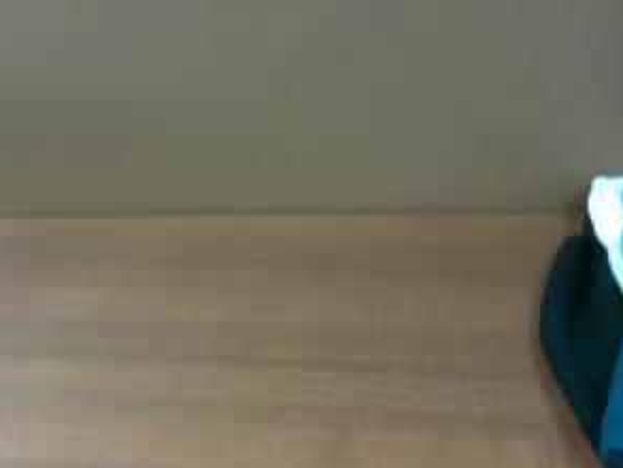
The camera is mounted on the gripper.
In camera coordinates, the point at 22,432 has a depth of 0.382m.
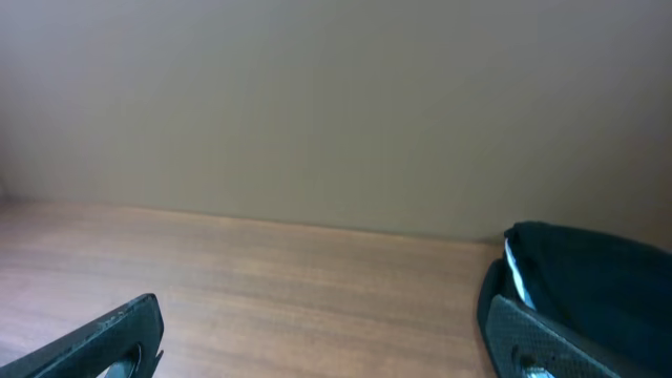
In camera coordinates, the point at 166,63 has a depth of 0.611m.
